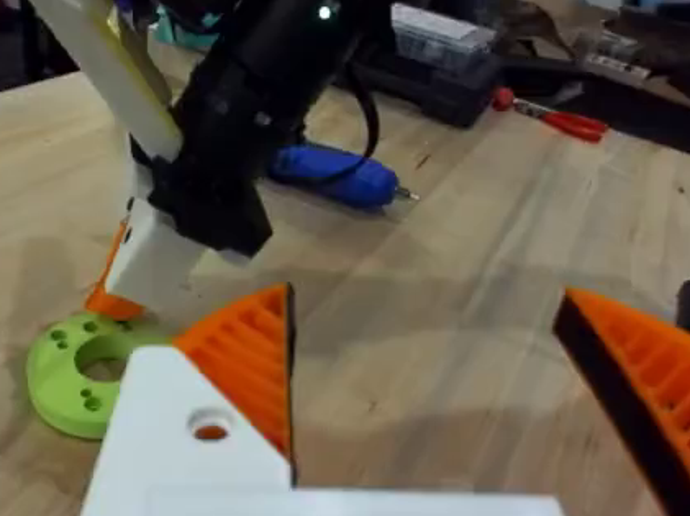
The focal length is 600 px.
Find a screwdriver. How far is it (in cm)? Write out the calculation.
Position in the image: (307, 162)
Endpoints: (338, 200), (354, 154)
Size in pixels = √((354 - 338)² + (200 - 154)²) = 49 px
Actual size ≈ 4.5 cm
Distance from the camera = focal length × actual size / size in pixels = 600 × 4.5 / 49 = 55.1 cm
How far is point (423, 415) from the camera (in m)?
0.38
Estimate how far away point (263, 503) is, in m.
0.11
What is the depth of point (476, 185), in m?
0.65
